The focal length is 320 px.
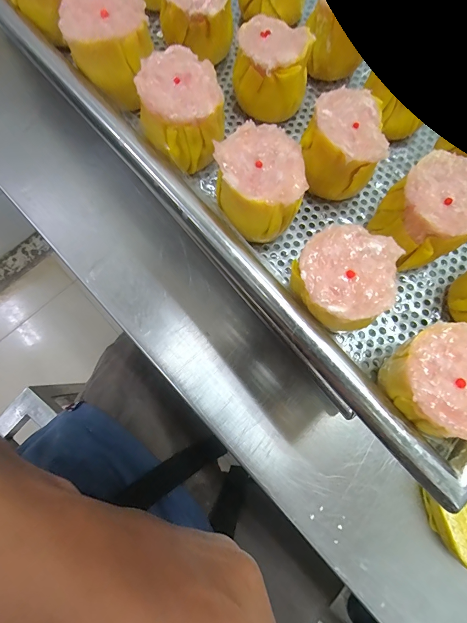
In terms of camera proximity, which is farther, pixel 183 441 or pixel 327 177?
pixel 183 441

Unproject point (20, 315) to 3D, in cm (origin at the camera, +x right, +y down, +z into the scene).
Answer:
(-71.2, 1.2, 106.9)

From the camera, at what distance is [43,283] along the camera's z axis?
109.5cm

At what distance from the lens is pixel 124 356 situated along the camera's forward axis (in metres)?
0.439

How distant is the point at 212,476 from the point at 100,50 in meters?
0.456

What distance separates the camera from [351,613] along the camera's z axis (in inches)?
37.64

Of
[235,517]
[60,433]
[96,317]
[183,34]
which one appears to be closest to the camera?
[183,34]

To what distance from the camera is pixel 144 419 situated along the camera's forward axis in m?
0.417

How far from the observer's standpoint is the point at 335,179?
14.2cm

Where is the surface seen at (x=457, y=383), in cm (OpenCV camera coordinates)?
(7.0, 2.3, 10.0)

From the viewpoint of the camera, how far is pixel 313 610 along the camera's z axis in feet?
1.268

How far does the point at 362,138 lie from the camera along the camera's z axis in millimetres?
131

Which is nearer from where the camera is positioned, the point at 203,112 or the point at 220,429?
the point at 203,112

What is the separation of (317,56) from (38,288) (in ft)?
3.846

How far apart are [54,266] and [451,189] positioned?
1.206m

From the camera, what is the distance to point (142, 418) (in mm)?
416

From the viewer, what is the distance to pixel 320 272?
11.0cm

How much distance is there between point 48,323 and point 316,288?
118.9 cm

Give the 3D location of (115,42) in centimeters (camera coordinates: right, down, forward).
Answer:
(-4.8, -10.9, 13.0)

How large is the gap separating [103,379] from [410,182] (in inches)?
16.28

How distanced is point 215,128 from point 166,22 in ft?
0.247

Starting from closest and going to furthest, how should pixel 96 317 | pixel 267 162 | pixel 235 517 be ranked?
pixel 267 162
pixel 235 517
pixel 96 317

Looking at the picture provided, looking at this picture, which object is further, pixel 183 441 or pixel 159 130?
pixel 183 441
